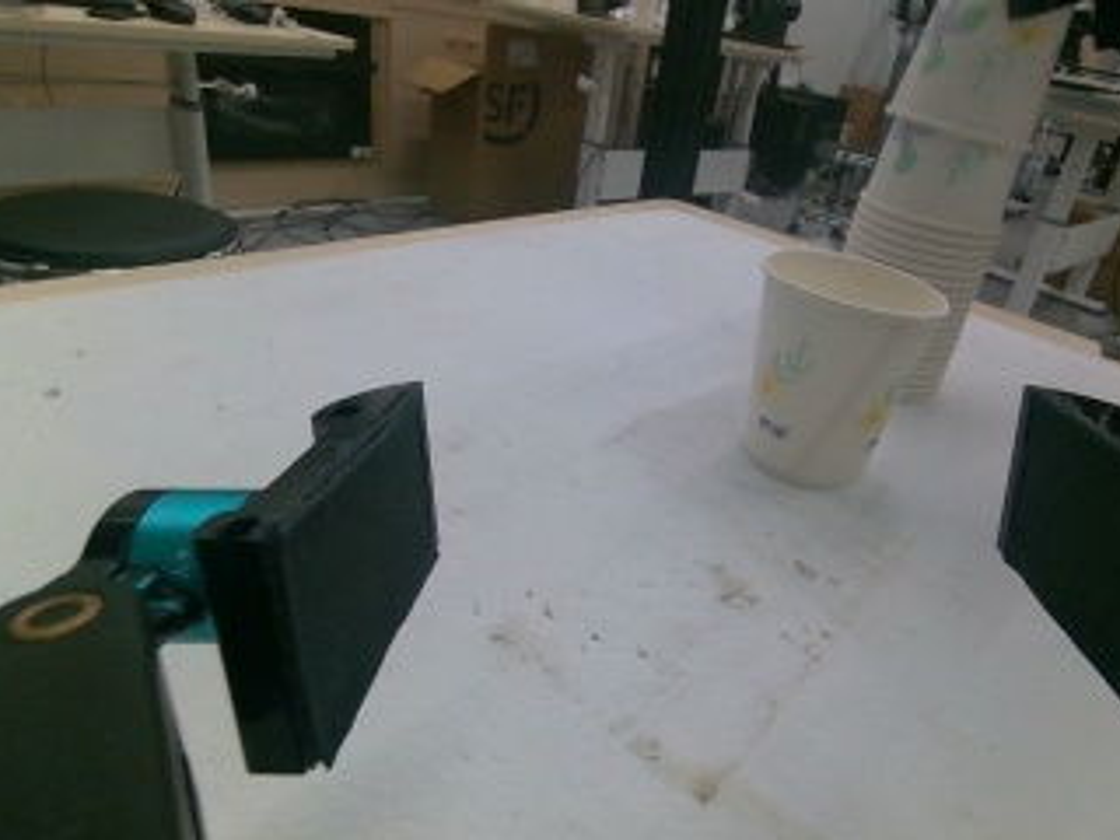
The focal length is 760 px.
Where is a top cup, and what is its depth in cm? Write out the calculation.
Position in the image: (978, 75)
Edge pixels: (923, 41), (1046, 80)
Size in pixels = sqrt((1046 - 923)^2 + (80 - 41)^2) = 129 px
True size: about 5.8 cm
Distance from the camera = focal length * true size / size in pixels = 760 * 5.8 / 129 = 34.2 cm
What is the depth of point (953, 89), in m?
0.341
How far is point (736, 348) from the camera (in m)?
0.432
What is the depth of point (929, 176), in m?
0.356
